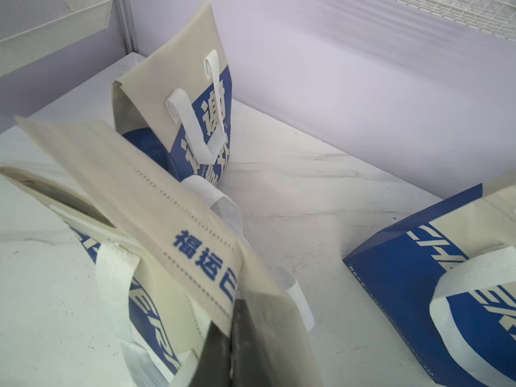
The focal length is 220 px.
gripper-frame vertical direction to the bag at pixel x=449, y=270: down
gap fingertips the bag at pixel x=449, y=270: 11.6 inches
